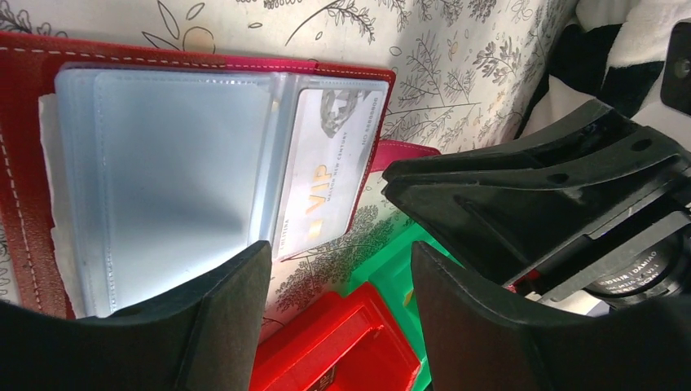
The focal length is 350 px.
Is the spot at x=90, y=94 in front of the spot at x=207, y=237, as seen from the camera?

yep

Which has more distance from the camera: the spot at x=660, y=149 or the spot at x=107, y=305?

the spot at x=660, y=149

Need the farther of the spot at x=173, y=96 and the spot at x=614, y=281 from the camera.

the spot at x=614, y=281

How far away from the viewer does the spot at x=589, y=269 sit? I need it in cm. A rough figure will do.

16 centimetres

